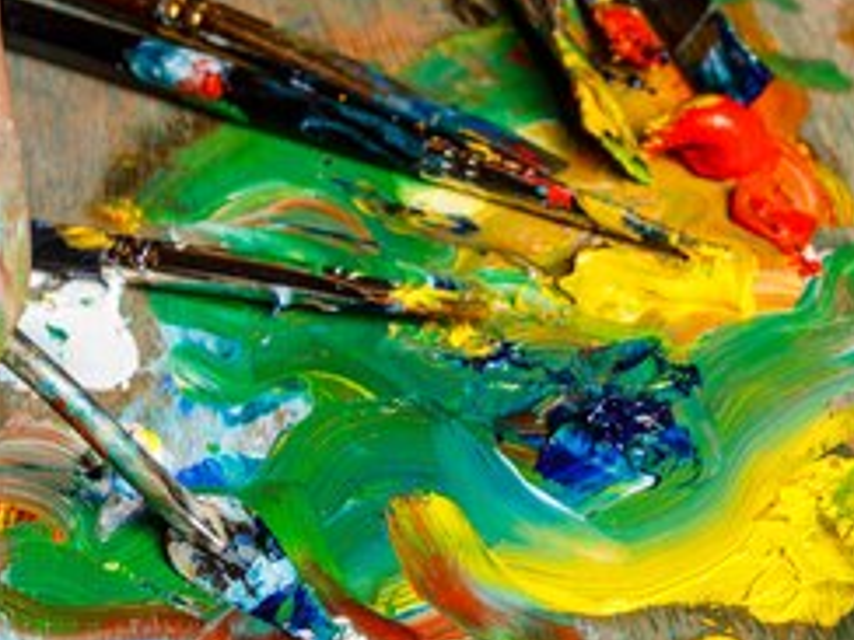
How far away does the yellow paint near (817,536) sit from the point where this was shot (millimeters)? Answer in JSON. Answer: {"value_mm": 403}
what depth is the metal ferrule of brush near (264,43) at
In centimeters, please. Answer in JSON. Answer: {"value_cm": 44.4}
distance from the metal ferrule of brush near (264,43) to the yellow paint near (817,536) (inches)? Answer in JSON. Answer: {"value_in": 3.7}
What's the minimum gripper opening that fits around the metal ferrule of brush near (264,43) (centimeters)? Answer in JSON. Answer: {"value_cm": 0.5}
